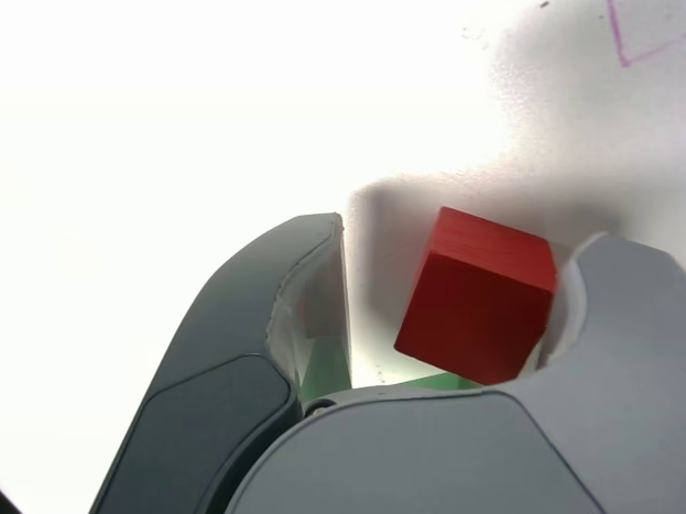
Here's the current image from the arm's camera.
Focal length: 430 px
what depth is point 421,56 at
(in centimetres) 13
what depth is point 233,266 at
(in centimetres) 10
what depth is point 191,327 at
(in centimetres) 8
